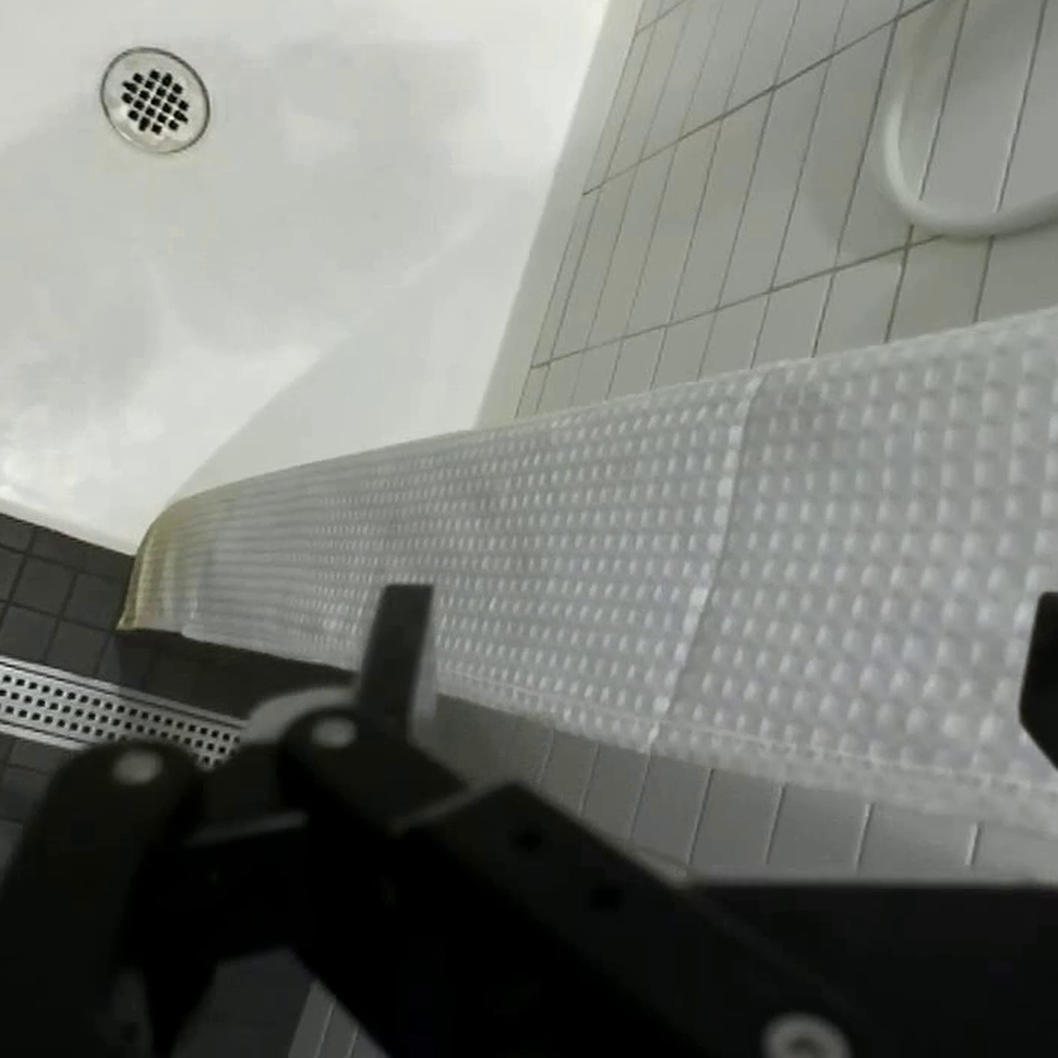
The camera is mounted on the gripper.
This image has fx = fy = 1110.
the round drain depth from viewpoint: 4 feet
